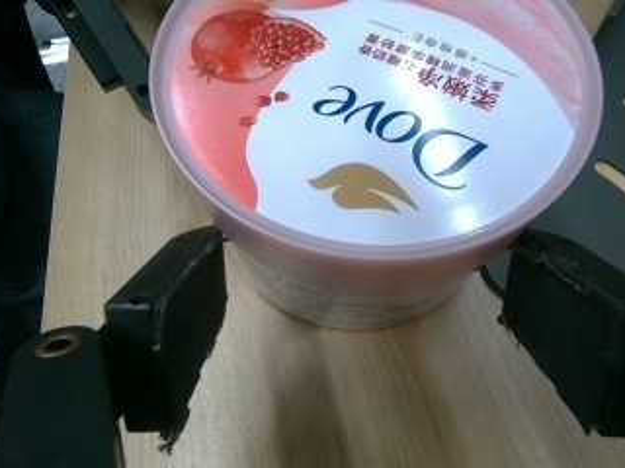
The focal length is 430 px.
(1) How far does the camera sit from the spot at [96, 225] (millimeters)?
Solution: I'd estimate 163 mm.
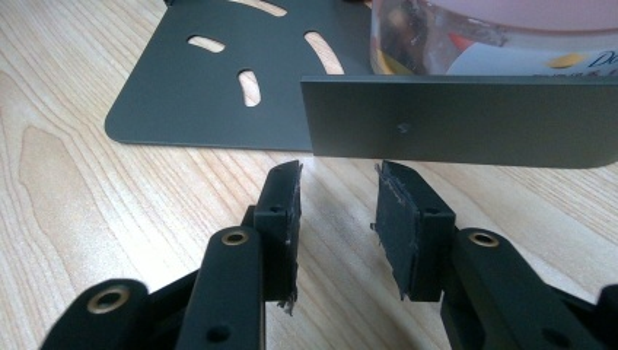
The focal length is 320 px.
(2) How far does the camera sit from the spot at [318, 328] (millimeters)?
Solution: I'd estimate 97 mm.
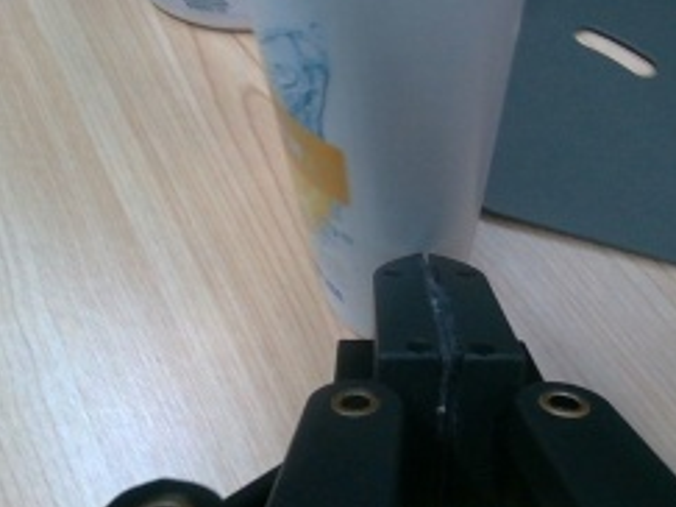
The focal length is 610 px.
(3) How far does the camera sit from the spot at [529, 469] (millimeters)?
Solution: I'd estimate 66 mm.
